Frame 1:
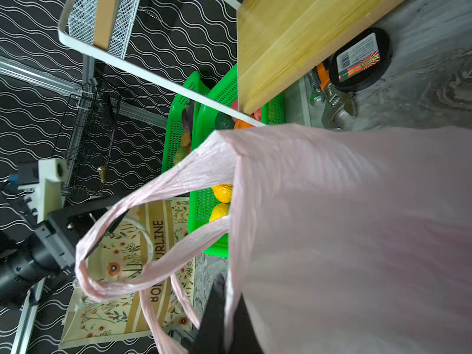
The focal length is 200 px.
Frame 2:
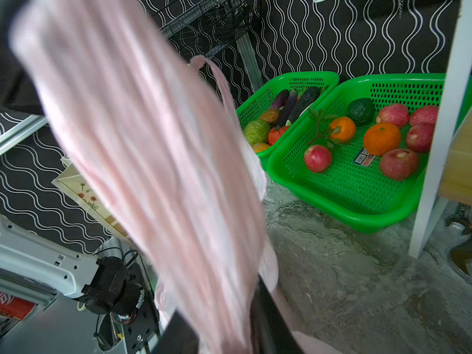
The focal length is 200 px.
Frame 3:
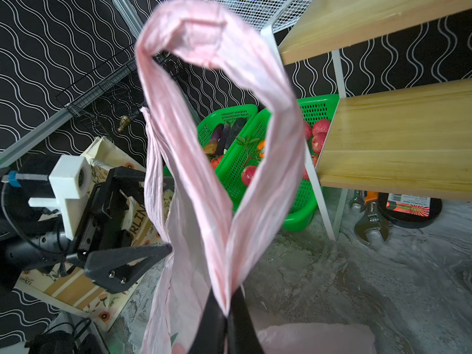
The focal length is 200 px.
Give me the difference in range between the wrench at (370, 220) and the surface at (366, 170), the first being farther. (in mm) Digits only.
107
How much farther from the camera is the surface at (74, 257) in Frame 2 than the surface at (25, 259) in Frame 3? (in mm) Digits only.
118
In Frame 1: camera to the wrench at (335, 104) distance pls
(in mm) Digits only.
327
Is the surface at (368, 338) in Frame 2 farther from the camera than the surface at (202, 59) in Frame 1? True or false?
false
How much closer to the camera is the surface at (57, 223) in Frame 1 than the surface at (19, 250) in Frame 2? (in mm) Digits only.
69
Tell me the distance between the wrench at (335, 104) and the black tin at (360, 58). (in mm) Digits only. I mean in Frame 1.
64
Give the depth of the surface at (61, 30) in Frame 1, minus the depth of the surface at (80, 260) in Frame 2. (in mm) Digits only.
-198
